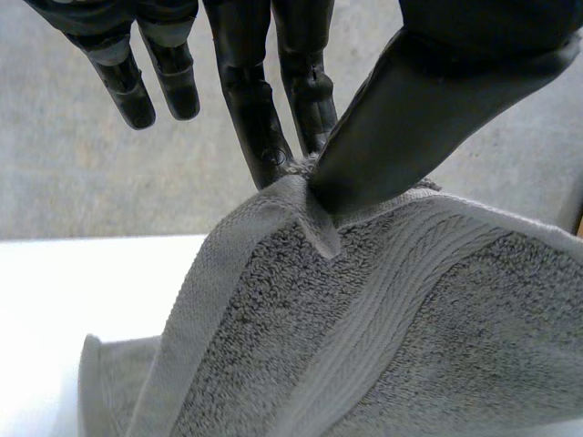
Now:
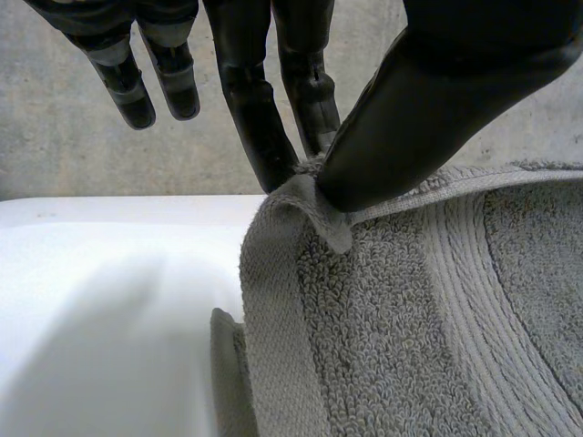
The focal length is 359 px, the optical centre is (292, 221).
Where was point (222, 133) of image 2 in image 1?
[129, 142]
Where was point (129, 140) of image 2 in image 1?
[47, 151]
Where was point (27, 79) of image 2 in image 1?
out of view
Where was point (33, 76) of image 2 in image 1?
out of view
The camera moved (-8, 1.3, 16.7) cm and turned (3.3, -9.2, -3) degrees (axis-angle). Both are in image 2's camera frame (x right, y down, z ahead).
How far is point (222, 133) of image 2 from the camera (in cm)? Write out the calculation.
Same point in image 1: (129, 142)
Lens distortion: small
Corrected for the turn = (129, 142) rotated by (-3.3, 9.2, 3) degrees = (199, 161)
Parallax in y = 161 - 133 = 28 px
Pixels from centre = 161 - 221 = -60 px
Depth = (focal length * move down - pixels from centre * move ahead) / parallax = (359 * 1.3 - (-60) * 16.7) / 28 = (466.7 - (-1002)) / 28 = 1468.7 / 28 = 52.5 cm
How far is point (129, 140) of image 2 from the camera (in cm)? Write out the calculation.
Same point in image 1: (47, 151)
Lens distortion: small
Corrected for the turn = (47, 151) rotated by (-3.3, 9.2, 3) degrees = (129, 167)
Parallax in y = 167 - 140 = 27 px
Pixels from centre = 167 - 221 = -54 px
Depth = (focal length * move down - pixels from centre * move ahead) / parallax = (359 * 1.3 - (-54) * 16.7) / 27 = (466.7 - (-901.8)) / 27 = 1368.5 / 27 = 50.7 cm
